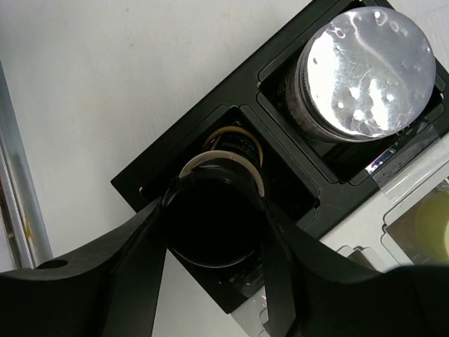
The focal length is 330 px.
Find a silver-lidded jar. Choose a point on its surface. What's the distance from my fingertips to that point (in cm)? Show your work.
Where the fingertips would meet: at (215, 205), depth ≈ 14.9 cm
Silver-lidded jar: at (367, 63), depth ≈ 13.8 cm
Forward = object depth - fingertip depth = 13.8 - 14.9 = -1.1 cm
Right of the fingertips ≈ 6.6 cm
Down from the fingertips ≈ -6.2 cm
Distance = √(forward² + right² + down²) = √((-1.1)² + 6.6² + (-6.2)²) = 9.1 cm
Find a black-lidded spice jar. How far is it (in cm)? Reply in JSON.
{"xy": [212, 231], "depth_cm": 13.4}
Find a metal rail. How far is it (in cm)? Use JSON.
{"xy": [1, 148], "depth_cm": 33.2}
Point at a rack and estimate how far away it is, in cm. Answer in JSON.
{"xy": [150, 168], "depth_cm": 19.0}
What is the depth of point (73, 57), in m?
0.319
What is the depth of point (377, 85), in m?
0.139
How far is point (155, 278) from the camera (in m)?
0.120
